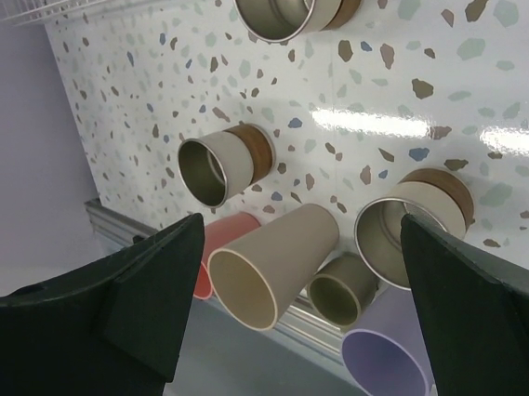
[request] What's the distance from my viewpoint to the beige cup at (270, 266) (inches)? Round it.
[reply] 12
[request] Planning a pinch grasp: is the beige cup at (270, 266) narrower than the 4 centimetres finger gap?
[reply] Nope
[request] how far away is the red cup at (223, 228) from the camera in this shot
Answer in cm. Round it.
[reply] 45
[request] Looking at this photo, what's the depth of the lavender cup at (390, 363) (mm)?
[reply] 331
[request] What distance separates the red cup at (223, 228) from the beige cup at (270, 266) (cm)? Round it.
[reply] 15
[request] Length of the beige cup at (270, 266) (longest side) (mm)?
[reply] 138
